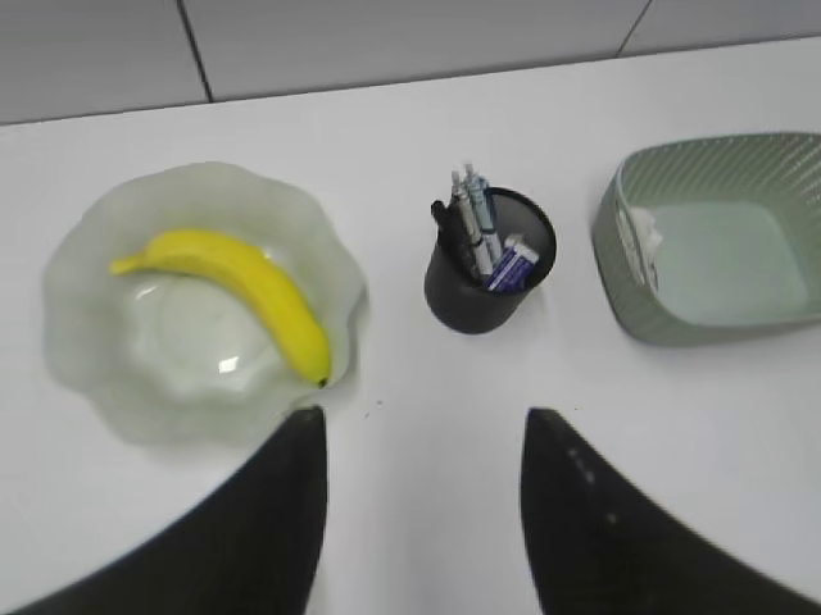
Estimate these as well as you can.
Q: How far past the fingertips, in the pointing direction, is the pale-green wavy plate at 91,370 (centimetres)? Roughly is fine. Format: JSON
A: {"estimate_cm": 29}
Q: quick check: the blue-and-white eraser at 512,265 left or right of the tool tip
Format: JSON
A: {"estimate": "right"}
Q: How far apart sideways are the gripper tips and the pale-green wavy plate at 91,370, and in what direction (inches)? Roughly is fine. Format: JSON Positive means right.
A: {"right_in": -9}
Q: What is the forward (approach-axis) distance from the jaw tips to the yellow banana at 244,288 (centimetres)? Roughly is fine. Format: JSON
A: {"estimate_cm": 34}
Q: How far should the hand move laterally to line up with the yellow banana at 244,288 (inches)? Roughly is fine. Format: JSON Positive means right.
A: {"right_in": -5}
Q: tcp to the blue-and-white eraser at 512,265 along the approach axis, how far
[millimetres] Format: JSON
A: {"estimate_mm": 322}
